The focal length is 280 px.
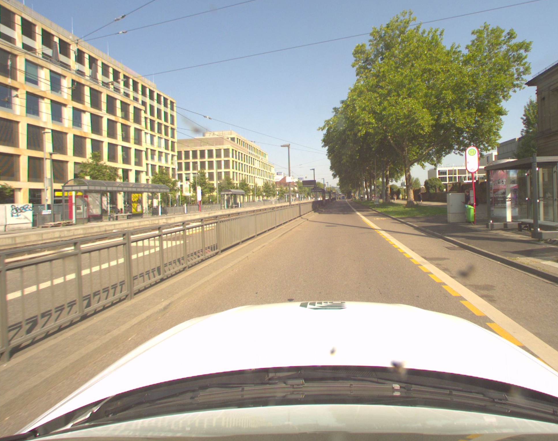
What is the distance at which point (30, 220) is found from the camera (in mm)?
18210

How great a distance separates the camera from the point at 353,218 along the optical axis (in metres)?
20.1

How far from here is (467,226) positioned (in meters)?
11.6

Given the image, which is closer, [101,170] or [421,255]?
[421,255]

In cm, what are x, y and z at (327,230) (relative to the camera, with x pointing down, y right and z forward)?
(47, 243, 1342)

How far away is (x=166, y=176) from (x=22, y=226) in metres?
32.9

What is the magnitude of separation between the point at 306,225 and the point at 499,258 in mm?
10567

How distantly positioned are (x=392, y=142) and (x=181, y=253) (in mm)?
27544

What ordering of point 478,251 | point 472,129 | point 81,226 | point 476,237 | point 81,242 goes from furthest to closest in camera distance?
point 472,129 → point 81,226 → point 81,242 → point 476,237 → point 478,251

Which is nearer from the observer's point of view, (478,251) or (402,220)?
(478,251)

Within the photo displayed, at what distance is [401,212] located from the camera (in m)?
22.3

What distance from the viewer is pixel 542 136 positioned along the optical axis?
17.7 metres

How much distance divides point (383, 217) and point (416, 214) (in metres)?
2.45

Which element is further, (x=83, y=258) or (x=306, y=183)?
(x=306, y=183)

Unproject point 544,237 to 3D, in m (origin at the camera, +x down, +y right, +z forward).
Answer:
(0.51, 7.65, 7.07)

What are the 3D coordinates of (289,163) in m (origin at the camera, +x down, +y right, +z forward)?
(-3.47, 0.75, 16.98)

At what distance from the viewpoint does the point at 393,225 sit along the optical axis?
14.6 metres

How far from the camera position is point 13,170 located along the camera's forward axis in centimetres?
3536

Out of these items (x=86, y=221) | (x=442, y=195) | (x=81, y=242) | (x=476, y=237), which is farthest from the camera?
(x=442, y=195)

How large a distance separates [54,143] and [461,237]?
47.2 meters

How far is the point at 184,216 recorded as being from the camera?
29.6 m

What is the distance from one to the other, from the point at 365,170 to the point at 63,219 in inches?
1967

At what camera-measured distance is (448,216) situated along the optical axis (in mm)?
13166
